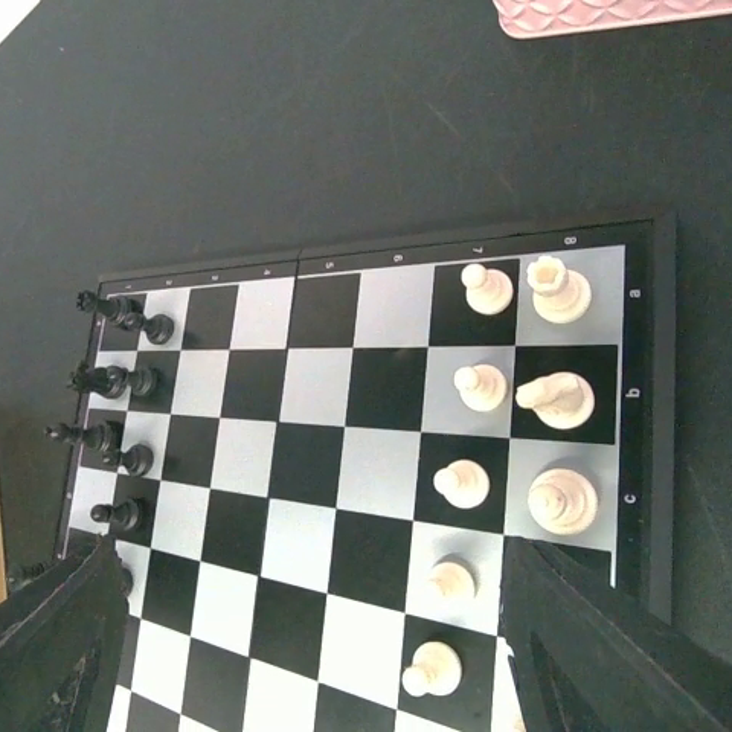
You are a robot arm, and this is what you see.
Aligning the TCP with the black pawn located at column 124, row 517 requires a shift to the left.
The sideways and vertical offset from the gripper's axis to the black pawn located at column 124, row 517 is 87 millimeters left and 116 millimeters down.
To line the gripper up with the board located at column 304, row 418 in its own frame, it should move 2 millimeters left and 54 millimeters down.
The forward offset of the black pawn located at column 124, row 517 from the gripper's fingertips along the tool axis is 150 millimeters.
